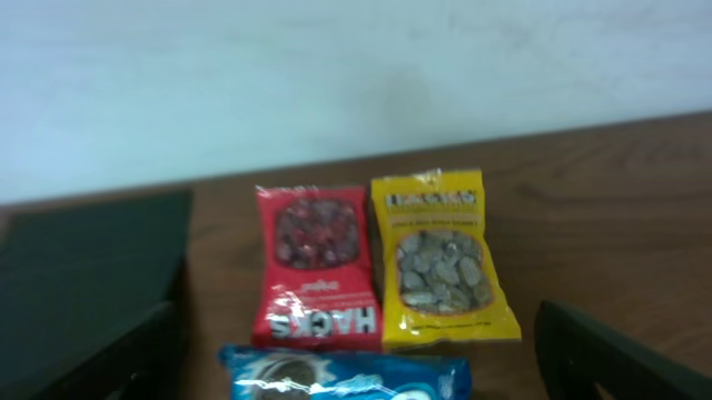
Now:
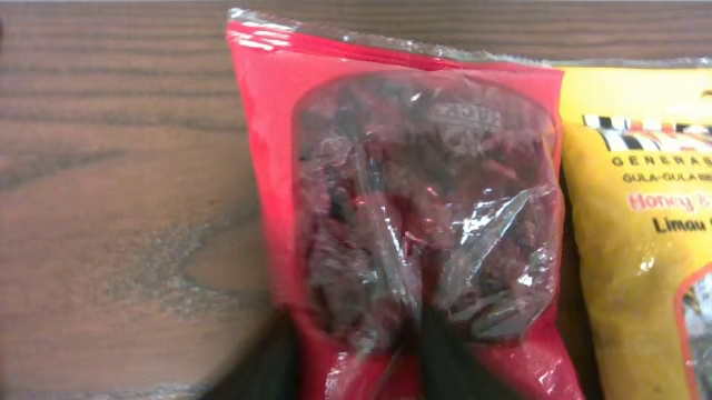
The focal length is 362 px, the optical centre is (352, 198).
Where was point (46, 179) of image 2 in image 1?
[205, 235]
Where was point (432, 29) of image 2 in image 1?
[335, 172]
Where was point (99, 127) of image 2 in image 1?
[220, 218]
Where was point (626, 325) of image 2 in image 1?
[384, 258]
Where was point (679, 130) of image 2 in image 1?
[414, 196]
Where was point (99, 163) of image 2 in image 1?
[221, 229]
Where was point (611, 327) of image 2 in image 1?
[381, 261]
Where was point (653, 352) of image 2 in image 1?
[389, 264]
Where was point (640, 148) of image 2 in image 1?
[395, 204]
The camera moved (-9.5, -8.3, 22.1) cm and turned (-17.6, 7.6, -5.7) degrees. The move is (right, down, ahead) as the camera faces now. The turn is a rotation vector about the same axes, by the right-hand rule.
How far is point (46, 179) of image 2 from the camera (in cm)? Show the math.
In image 1: (205, 235)
Lens distortion: small
With the camera's turn undone = (205, 235) rotated by (17.6, -7.6, 5.7) degrees = (144, 102)
Shift in x = 144 - 46 = 98 px
Pixels from centre = 144 - 352 = -208 px
Depth = (focal length * move right - pixels from centre * move ahead) / shift = (362 * (-9.5) - (-208) * 22.1) / 98 = (-3439 - (-4596.8)) / 98 = 1157.8 / 98 = 11.8 cm
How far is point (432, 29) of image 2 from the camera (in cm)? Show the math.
In image 1: (335, 172)
Lens distortion: small
With the camera's turn undone = (335, 172) rotated by (17.6, -7.6, 5.7) degrees = (292, 48)
Shift in x = 292 - 432 = -140 px
Pixels from centre = 292 - 352 = -60 px
Depth = (focal length * move right - pixels from centre * move ahead) / shift = (362 * (-9.5) - (-60) * 22.1) / (-140) = (-3439 - (-1326)) / (-140) = -2113 / (-140) = 15.1 cm
